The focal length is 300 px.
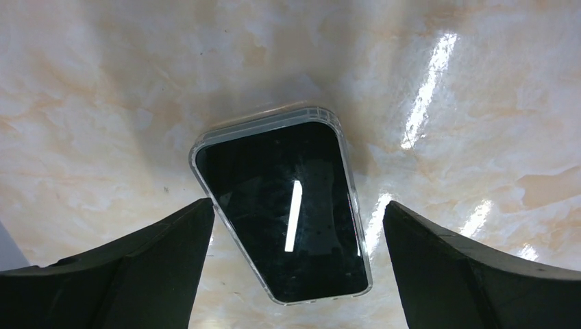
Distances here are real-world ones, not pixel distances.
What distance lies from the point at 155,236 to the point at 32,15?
0.102 m

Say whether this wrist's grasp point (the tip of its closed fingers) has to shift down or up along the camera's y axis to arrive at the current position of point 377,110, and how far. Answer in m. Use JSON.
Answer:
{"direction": "up", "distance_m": 0.045}

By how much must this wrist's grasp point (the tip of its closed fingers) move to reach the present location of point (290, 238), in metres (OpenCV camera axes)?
(-0.003, 0.026, 0.030)

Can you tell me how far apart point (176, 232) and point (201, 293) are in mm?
159

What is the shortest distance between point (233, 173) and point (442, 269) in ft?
0.333

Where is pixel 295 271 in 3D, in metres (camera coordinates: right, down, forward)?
(0.000, 0.072, 0.198)

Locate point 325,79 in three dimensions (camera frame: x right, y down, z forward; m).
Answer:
(0.013, -0.038, 0.130)

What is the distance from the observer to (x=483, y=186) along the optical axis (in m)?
0.167

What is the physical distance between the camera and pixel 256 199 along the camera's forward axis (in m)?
0.160

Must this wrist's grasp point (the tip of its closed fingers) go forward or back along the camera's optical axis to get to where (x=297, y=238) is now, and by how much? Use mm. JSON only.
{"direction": "forward", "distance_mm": 30}

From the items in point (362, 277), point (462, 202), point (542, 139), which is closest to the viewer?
point (542, 139)

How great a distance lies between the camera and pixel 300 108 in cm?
13.8

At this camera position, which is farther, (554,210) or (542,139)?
(554,210)

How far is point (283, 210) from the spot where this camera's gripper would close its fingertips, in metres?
0.018

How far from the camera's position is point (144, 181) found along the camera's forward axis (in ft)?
0.543

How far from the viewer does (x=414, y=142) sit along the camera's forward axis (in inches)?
5.90

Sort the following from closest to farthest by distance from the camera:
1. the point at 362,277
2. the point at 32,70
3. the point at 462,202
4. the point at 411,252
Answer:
the point at 411,252, the point at 32,70, the point at 462,202, the point at 362,277

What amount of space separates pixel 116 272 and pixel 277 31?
9.9 centimetres

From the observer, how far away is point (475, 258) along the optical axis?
0.239ft

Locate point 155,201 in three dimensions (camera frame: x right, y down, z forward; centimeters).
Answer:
(-8.3, 2.2, 17.4)

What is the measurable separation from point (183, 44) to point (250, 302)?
20.5cm

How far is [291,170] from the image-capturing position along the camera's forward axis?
14.8 cm

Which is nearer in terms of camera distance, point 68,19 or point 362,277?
point 68,19

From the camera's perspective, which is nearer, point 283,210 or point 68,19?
point 68,19

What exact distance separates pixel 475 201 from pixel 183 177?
170 mm

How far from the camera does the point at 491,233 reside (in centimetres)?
19.2

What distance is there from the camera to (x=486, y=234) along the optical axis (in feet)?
0.630
